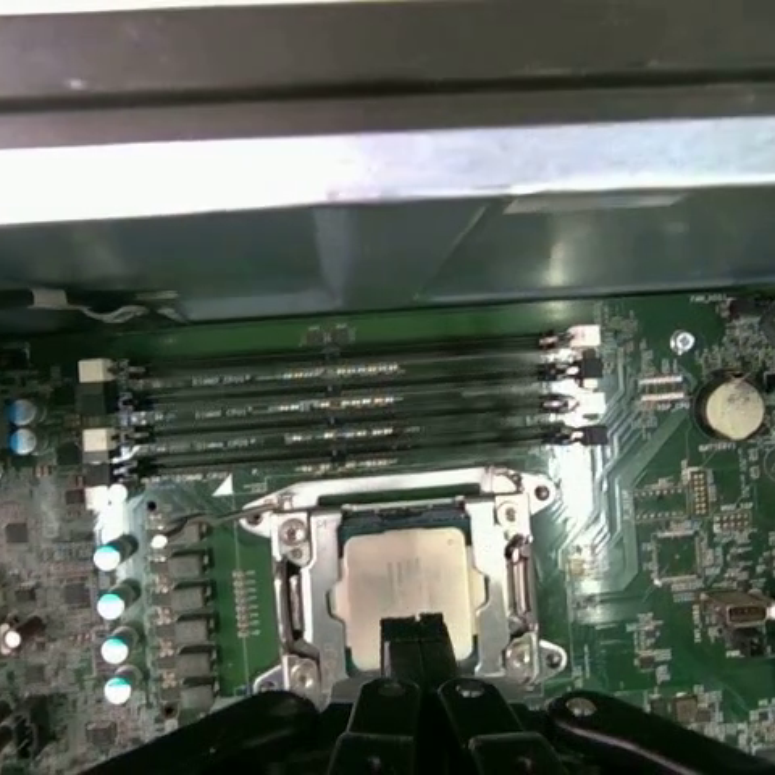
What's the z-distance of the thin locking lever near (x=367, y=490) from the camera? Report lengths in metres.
0.206 m
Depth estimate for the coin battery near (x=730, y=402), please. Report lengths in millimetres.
211 mm
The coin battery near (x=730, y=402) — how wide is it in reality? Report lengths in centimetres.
2.3 cm
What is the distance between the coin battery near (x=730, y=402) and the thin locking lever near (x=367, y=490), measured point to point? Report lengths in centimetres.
12.3 cm
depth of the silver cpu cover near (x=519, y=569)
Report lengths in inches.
8.1 in
